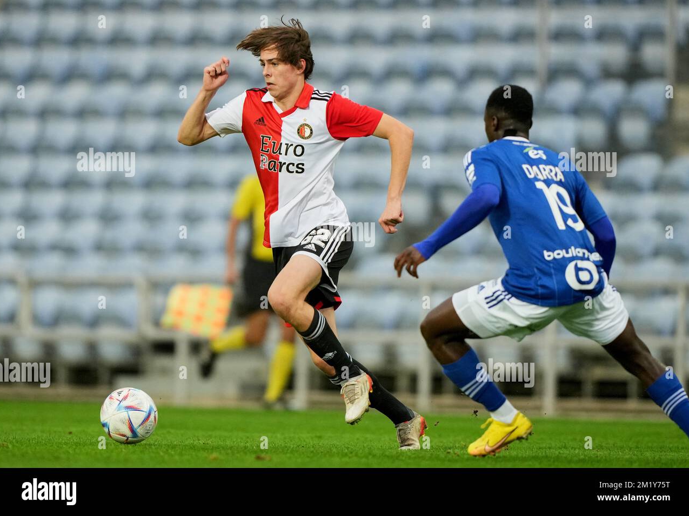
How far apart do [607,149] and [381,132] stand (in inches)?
253

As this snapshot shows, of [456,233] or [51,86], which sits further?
[51,86]

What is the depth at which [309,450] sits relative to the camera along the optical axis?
4836 millimetres

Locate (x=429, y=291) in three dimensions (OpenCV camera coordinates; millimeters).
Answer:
(766, 298, 8694)

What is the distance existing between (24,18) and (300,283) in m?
9.95

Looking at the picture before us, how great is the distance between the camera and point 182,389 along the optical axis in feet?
29.6

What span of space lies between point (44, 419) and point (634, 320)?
17.1 feet

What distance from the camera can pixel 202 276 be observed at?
892 centimetres

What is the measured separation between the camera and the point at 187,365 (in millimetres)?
8955

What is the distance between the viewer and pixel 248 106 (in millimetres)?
4950

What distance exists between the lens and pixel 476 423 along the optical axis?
24.0 ft

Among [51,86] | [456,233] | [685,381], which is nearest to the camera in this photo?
[456,233]

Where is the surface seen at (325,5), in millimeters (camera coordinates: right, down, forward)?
(-241, -3223, 12336)

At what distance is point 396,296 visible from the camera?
9499 millimetres

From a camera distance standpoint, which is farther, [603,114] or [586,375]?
[603,114]

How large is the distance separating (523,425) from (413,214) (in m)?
5.92

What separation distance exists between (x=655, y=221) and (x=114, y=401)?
6.54 m

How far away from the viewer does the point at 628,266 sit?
31.4ft

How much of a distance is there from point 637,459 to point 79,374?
6619 millimetres

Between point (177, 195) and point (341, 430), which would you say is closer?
point (341, 430)

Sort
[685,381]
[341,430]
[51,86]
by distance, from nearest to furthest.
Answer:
1. [341,430]
2. [685,381]
3. [51,86]

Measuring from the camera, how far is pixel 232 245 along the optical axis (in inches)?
341

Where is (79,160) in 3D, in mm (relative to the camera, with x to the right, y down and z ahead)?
(-3081, -1139, 11254)
